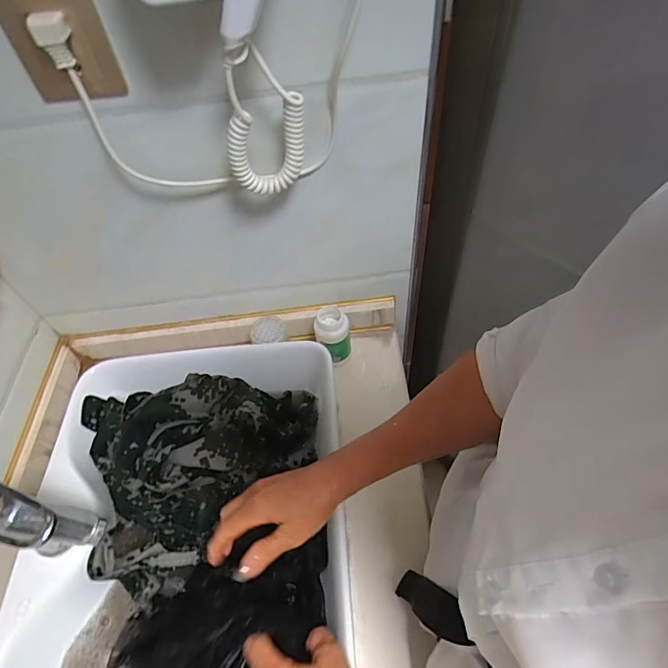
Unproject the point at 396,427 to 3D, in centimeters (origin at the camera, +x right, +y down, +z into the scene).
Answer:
(6.3, 9.3, 44.6)

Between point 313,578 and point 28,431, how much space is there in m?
0.484

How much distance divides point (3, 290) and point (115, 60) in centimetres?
39.5

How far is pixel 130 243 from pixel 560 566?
600 mm

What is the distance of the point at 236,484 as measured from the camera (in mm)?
565

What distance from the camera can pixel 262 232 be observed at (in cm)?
63.2

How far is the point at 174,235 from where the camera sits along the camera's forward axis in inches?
24.08

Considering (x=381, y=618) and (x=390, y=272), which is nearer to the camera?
(x=381, y=618)

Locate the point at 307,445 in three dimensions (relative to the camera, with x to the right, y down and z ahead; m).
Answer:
(-0.035, 0.147, 0.587)

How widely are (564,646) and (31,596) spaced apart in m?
0.520

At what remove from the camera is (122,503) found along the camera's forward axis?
54.2 centimetres

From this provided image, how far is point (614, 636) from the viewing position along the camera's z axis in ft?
0.659

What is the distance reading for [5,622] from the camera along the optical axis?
453 mm

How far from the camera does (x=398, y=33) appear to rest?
577 millimetres

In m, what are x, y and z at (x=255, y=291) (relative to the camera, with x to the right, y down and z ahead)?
(-0.127, -0.068, 0.723)

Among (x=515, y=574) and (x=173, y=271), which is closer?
(x=515, y=574)

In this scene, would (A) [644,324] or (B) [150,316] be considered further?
(B) [150,316]

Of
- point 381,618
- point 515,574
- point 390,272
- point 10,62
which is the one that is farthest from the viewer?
point 390,272

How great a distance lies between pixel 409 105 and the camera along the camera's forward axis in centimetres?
49.1

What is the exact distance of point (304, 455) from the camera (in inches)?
22.75

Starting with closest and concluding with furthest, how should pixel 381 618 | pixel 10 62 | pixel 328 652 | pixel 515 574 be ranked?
pixel 515 574
pixel 328 652
pixel 10 62
pixel 381 618

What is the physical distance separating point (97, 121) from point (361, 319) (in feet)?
1.539

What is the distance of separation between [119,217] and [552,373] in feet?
1.763
